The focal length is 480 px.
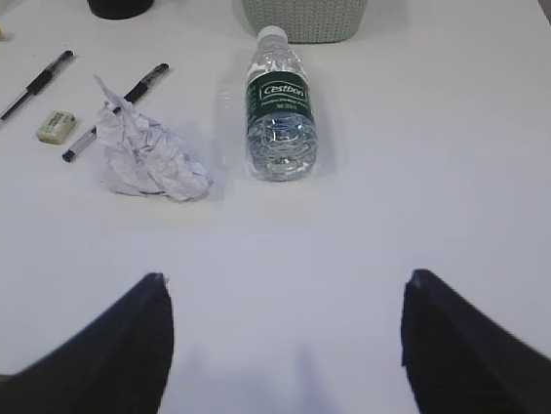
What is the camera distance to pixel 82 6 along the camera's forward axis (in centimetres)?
60.1

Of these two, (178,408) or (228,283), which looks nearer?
(178,408)

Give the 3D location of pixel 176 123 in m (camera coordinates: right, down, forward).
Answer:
(-0.098, -0.082, 0.472)

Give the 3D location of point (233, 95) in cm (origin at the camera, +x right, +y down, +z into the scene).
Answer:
(-4.4, -11.6, 49.4)

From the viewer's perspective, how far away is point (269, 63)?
0.437 metres

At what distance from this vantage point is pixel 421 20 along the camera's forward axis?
22.00 inches

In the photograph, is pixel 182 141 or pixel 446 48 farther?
pixel 446 48

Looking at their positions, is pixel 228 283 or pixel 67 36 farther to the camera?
pixel 67 36

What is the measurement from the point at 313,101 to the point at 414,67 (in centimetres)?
12.1

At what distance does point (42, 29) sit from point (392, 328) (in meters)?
0.521

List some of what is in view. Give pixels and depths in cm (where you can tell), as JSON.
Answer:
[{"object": "waste paper", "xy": [146, 154], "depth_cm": 38.8}, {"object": "water bottle", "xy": [280, 105]}]

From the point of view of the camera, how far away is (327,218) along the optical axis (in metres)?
0.399

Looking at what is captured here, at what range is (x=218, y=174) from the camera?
43.2cm

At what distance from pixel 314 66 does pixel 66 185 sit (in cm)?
27.7

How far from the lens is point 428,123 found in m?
0.458

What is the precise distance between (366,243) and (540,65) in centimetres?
29.9

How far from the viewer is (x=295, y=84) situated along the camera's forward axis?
418mm

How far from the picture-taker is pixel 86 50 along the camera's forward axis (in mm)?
547
